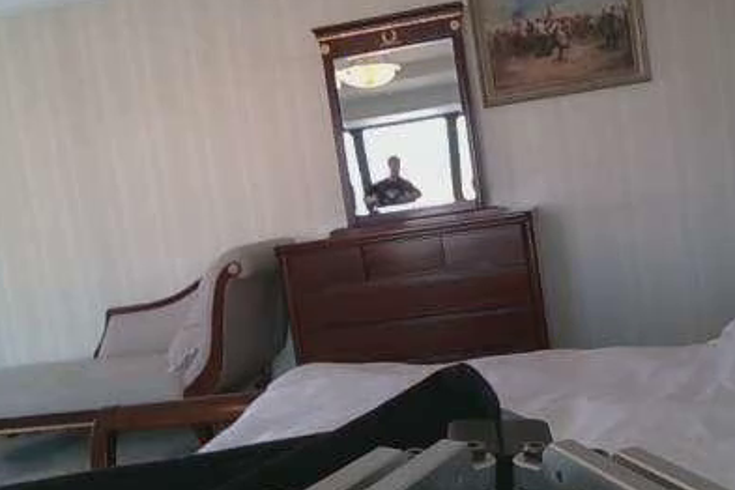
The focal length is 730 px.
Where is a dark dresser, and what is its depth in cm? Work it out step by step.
Pixel: (432, 290)
Edges: (288, 308), (537, 276)
Span in pixels = √((537 - 288)² + (308 - 276)²) = 251 px
Actual span ≈ 113.1 cm
Depth = focal length · actual span / span in pixels = 730 · 113.1 / 251 = 328.9 cm
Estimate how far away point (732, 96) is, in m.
3.409
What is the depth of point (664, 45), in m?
3.425
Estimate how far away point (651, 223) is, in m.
3.526
